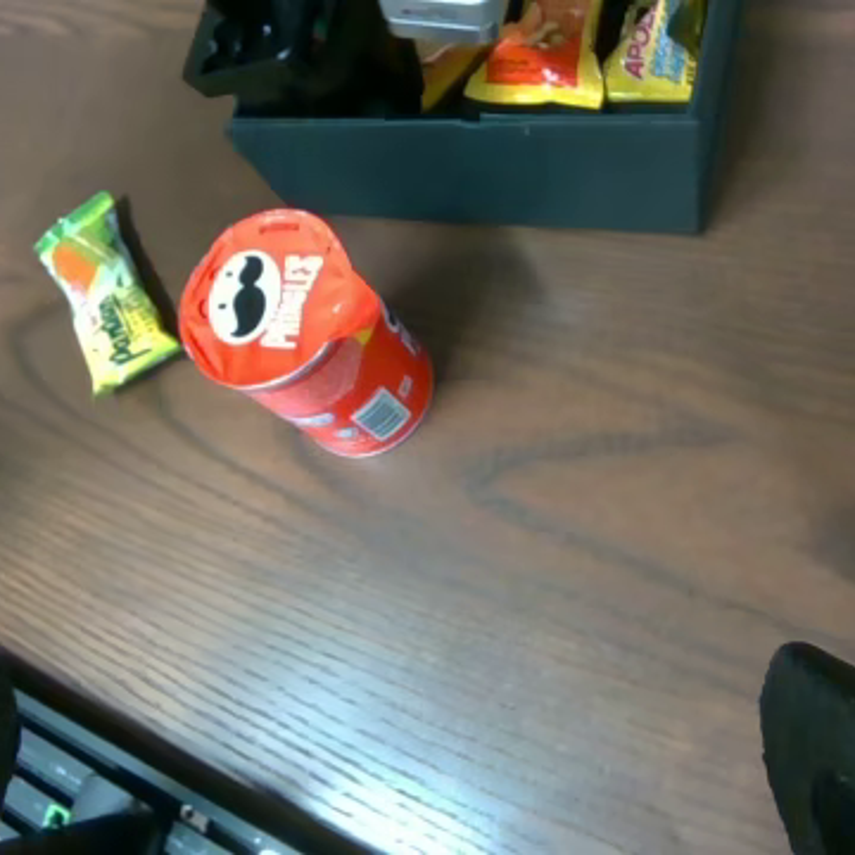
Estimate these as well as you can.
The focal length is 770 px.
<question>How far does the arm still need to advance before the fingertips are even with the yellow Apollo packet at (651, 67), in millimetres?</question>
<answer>Estimated 292 millimetres.</answer>
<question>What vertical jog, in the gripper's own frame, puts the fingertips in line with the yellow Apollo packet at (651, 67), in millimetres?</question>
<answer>Move 74 millimetres up.</answer>
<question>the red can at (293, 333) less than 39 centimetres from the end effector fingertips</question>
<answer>yes</answer>
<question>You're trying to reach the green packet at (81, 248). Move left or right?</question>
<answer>It's left for the green packet at (81, 248).</answer>
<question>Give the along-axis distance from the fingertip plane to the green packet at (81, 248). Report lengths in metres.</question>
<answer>Roughly 0.366 metres.</answer>
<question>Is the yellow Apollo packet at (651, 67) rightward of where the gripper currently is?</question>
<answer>yes</answer>
